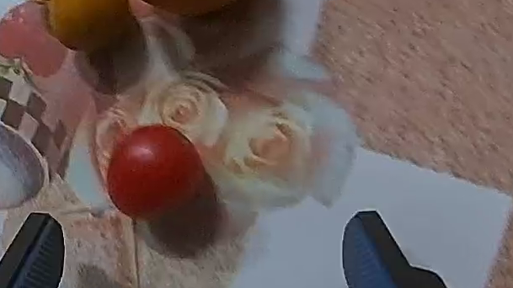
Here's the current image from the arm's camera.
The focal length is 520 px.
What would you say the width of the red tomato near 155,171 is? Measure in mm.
23 mm

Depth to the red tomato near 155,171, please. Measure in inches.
5 in

